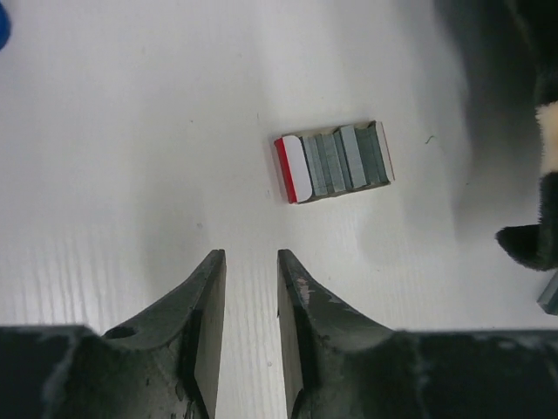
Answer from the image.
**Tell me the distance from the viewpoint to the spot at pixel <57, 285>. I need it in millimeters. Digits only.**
177

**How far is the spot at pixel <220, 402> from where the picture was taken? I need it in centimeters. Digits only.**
19.9

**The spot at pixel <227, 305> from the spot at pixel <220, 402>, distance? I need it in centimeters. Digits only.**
5.2

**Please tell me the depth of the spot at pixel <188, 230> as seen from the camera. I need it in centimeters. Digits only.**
20.1

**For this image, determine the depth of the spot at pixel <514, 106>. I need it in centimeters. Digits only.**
29.2

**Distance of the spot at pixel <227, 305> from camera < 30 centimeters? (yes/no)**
Yes.

